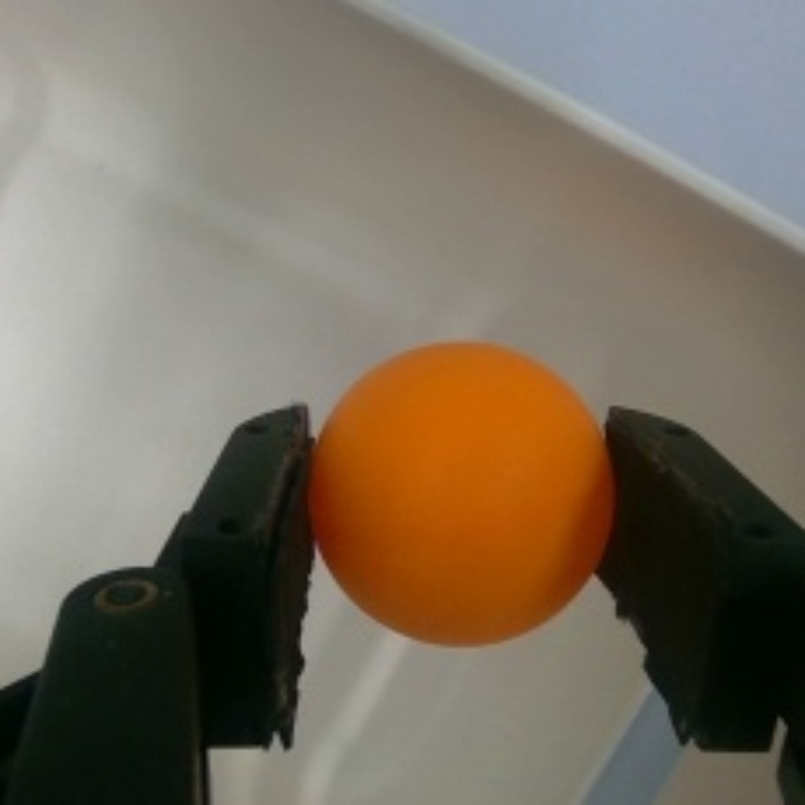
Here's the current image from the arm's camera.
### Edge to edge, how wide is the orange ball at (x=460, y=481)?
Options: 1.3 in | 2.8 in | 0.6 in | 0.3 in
1.3 in

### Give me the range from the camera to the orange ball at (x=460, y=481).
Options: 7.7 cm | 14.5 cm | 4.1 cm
7.7 cm

